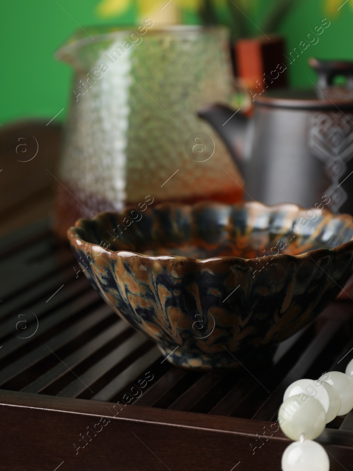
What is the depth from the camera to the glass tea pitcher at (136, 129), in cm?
80.0
